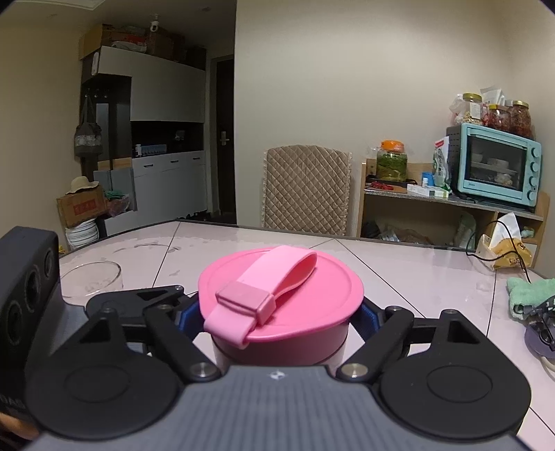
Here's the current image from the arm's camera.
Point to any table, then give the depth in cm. (398, 256), 48cm
